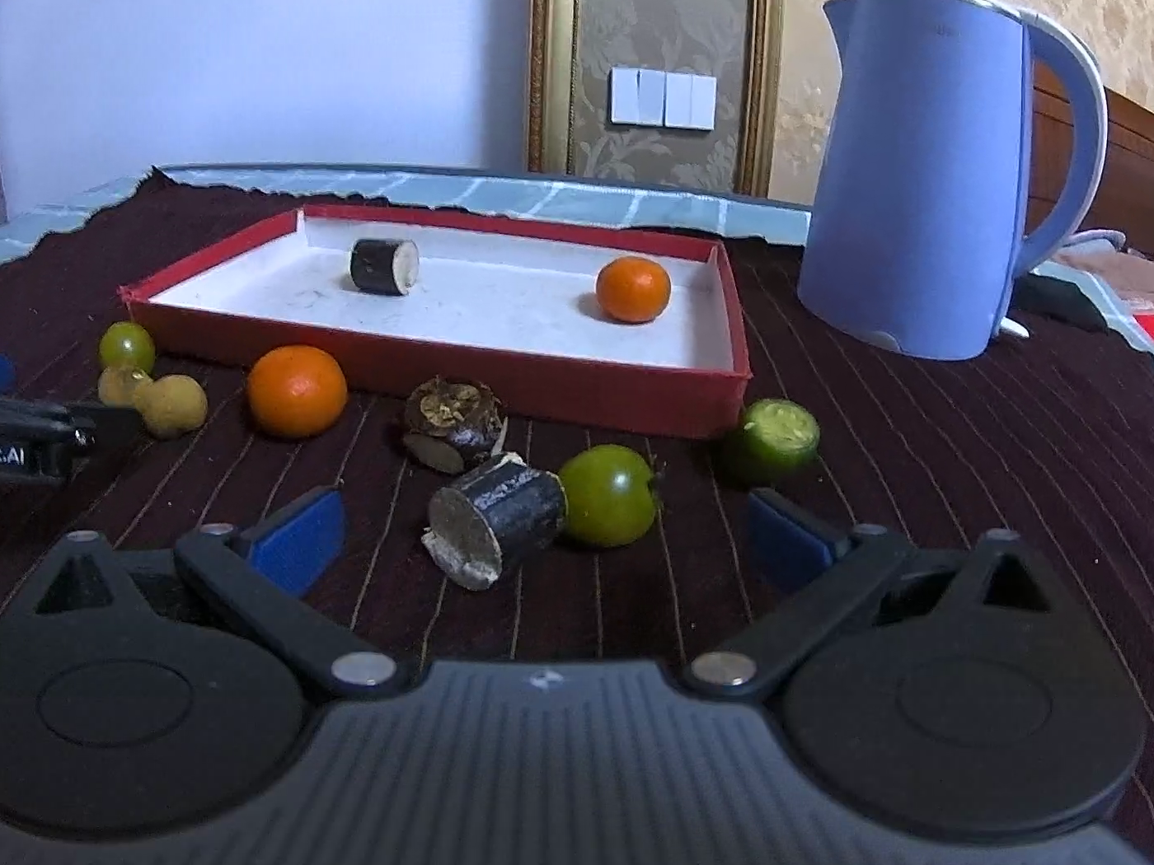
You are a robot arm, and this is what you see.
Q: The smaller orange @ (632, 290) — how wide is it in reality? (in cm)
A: Roughly 4.2 centimetres.
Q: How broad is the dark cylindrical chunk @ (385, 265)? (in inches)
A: Roughly 1.7 inches.
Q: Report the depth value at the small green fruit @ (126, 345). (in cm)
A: Roughly 25.9 centimetres.
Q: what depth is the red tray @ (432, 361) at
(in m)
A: Roughly 0.249 metres.
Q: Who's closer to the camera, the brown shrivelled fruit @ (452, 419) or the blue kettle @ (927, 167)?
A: The brown shrivelled fruit.
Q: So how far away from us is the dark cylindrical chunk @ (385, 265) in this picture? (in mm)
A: Roughly 362 millimetres.
